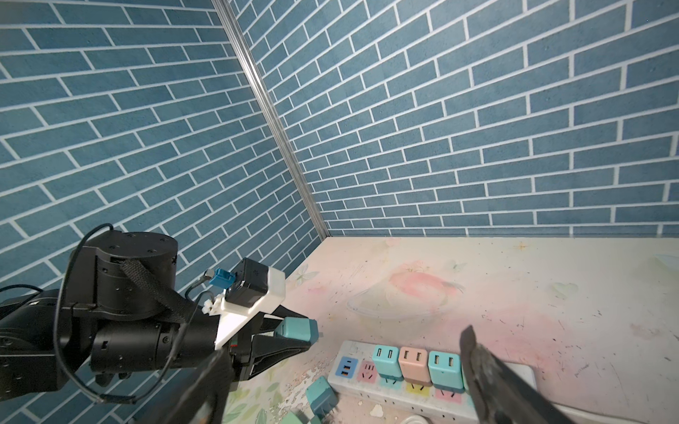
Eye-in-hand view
Question: Judging from the image, how far is the spot at <554, 181> from the spot at <618, 68>?
(A) 20 cm
(B) 43 cm
Answer: A

Question: Range to the spot at <188, 166>?
(A) 117 cm
(B) 38 cm
(C) 204 cm
(D) 67 cm
Answer: D

Question: depth of the spot at <554, 181>
(A) 33 cm
(B) 82 cm
(C) 21 cm
(D) 52 cm
Answer: D

Question: Q: distance between the spot at <188, 166> and the spot at <562, 146>?
(A) 90 cm
(B) 54 cm
Answer: A

Question: Of the spot at <228, 64> and the spot at <562, 146>, which sits deeper in the scene?
(A) the spot at <228, 64>
(B) the spot at <562, 146>
Answer: A

Question: depth of the spot at <604, 249>
(A) 23 cm
(B) 94 cm
(C) 47 cm
Answer: C

Question: How far does the spot at <453, 245> lie from the point of view of this shot?
(A) 65 cm
(B) 134 cm
Answer: A

